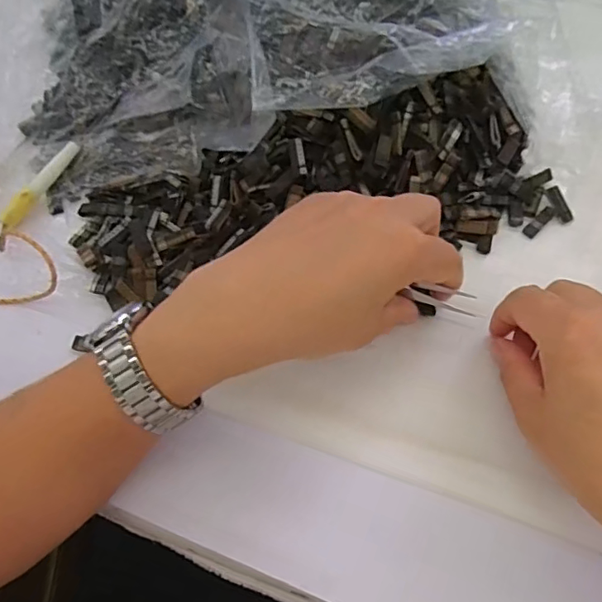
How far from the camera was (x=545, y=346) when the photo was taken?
0.877ft

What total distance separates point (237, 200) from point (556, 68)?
24.6 centimetres

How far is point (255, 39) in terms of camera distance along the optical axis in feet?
1.204

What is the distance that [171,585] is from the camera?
433 millimetres

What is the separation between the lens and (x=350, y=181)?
0.391 m

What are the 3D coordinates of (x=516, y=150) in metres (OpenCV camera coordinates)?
(0.158, -0.107, 0.407)

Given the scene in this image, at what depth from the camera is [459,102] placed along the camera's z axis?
15.82 inches

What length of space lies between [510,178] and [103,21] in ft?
1.082

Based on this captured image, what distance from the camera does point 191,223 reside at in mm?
404

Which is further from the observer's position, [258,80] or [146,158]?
[146,158]

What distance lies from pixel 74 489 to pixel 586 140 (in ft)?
1.403

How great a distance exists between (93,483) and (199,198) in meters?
0.210

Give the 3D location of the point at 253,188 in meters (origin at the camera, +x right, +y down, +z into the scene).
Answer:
(-0.032, -0.076, 0.397)

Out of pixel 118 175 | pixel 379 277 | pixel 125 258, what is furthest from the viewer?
pixel 118 175

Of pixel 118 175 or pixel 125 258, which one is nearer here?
pixel 125 258

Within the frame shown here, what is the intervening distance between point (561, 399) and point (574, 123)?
26.1 cm

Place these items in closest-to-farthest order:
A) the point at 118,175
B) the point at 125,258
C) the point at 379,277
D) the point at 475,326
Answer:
the point at 379,277 < the point at 475,326 < the point at 125,258 < the point at 118,175

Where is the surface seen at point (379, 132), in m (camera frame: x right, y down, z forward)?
(0.056, -0.113, 0.393)

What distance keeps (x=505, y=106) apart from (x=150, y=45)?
27.5 centimetres

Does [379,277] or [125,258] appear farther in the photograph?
[125,258]

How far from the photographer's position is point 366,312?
281 millimetres

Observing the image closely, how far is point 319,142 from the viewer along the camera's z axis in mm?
391

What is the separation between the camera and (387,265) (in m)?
0.280
